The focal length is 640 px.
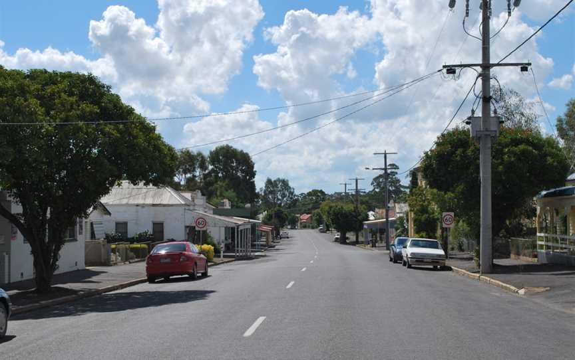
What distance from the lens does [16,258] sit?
22609mm

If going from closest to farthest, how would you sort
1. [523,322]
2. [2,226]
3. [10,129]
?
[523,322] < [10,129] < [2,226]

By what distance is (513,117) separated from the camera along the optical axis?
4375 cm

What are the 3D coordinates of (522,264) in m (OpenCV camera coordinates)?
(10.03, 3.63, 27.19)

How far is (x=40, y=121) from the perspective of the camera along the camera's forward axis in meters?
16.6

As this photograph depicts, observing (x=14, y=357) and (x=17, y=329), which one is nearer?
(x=14, y=357)

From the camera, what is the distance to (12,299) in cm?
1712

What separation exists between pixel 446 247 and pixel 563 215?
12.6 metres

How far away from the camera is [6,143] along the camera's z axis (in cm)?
1598

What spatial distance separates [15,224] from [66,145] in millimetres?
2961

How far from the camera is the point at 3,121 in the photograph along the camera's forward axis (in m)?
16.1

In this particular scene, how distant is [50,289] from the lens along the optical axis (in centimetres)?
1873

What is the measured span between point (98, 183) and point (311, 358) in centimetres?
1170

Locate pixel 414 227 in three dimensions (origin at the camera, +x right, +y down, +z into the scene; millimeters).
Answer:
(10103, 3792, 50656)

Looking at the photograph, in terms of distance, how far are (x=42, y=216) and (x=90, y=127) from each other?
3.32 m

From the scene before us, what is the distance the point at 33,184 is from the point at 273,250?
5012 centimetres

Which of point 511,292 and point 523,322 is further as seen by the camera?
point 511,292

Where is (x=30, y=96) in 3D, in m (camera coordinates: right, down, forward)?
(-6.94, -2.25, 17.14)

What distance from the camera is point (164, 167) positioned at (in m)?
19.8

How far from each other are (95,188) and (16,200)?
4.31 metres

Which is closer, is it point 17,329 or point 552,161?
point 17,329

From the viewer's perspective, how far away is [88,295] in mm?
19109

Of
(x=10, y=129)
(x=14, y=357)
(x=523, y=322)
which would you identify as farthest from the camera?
(x=10, y=129)
